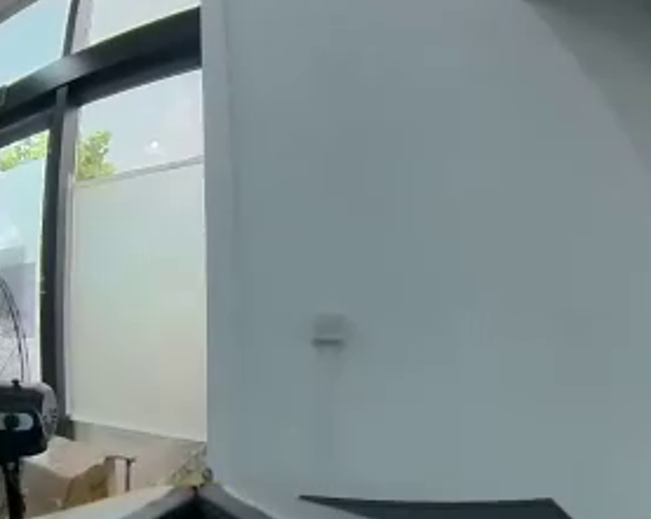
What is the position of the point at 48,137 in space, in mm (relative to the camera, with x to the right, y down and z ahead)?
(-1351, -703, 1434)

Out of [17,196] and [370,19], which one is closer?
[370,19]

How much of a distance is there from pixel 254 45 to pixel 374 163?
58.2cm

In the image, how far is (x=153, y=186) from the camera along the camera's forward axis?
1393mm

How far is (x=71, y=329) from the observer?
131.8 cm

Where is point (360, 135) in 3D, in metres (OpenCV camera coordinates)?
(0.113, -0.366, 1.087)

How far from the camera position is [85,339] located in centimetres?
130.9

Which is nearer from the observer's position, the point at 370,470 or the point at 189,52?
the point at 370,470

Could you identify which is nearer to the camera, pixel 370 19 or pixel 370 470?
pixel 370 470

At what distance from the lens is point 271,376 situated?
3.287 feet

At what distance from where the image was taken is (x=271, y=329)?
1.02 meters

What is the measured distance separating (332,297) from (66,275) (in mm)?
1240

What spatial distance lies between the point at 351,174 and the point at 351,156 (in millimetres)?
58

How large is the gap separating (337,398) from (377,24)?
1.17 meters

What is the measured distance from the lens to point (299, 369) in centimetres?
100.2

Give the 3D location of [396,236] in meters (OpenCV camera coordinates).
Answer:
(0.196, -0.066, 1.042)

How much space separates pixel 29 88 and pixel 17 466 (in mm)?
1929

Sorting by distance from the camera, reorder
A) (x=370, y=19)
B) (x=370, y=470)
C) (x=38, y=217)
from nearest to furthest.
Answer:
(x=370, y=470) → (x=370, y=19) → (x=38, y=217)

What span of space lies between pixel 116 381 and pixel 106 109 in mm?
1333

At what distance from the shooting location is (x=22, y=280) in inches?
53.41

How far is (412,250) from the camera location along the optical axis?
1036 millimetres

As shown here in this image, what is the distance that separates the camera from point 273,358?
3.309 ft

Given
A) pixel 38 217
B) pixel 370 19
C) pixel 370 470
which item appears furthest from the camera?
pixel 38 217
